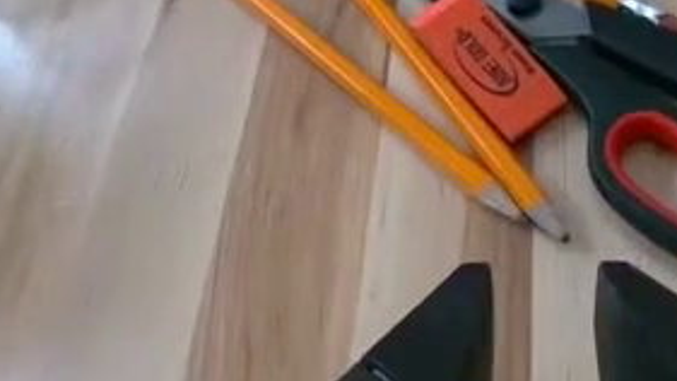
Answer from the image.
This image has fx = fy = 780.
Question: Compare the depth of pixel <456, 182> and pixel <480, 329>. Which is farther?
Answer: pixel <456, 182>

Question: I want to know how far pixel <232, 114> is from pixel <516, 276>.
Answer: roughly 10.7 centimetres

Question: Which sits closer to the camera, pixel <516, 276> or pixel <401, 165>, in this frame?
Answer: pixel <516, 276>

